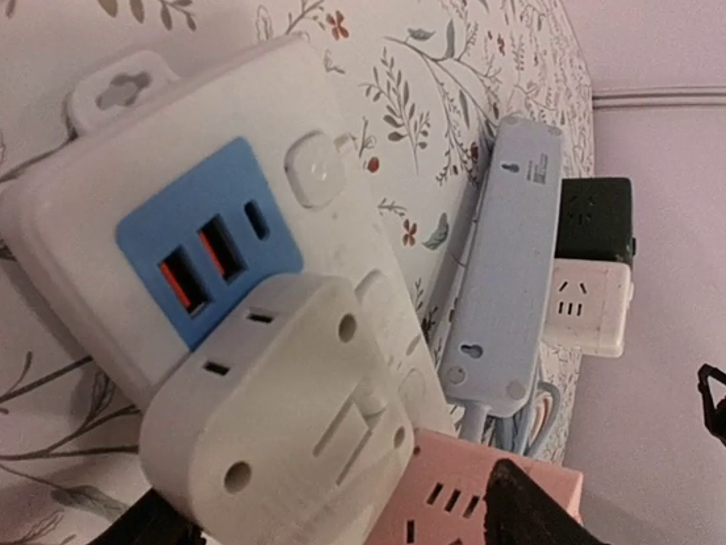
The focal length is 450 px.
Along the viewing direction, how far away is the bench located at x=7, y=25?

0.063 m

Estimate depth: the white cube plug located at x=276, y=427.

0.074 m

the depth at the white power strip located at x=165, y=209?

0.071 m

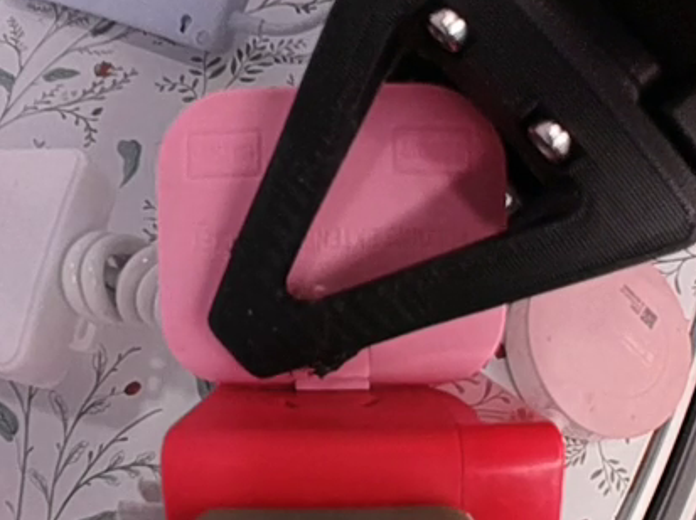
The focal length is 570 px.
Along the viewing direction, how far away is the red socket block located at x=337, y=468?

0.075 m

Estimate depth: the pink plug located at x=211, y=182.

0.099 m

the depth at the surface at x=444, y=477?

0.075 m

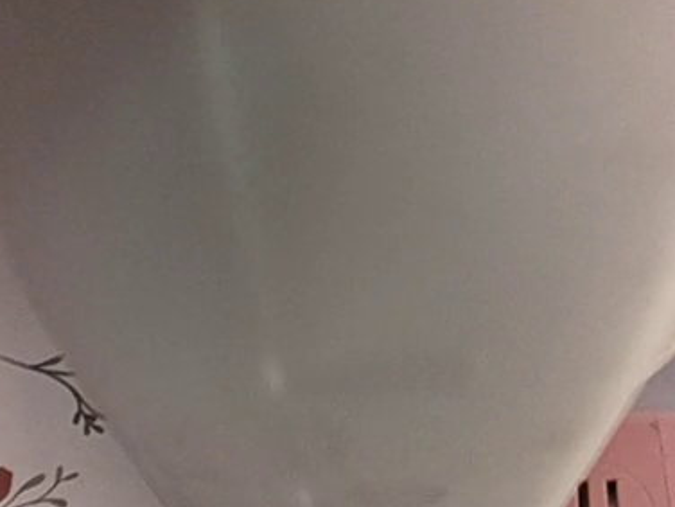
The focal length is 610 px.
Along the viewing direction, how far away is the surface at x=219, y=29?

0.120 m

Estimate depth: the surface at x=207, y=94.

0.122 m

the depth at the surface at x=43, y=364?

0.178 m

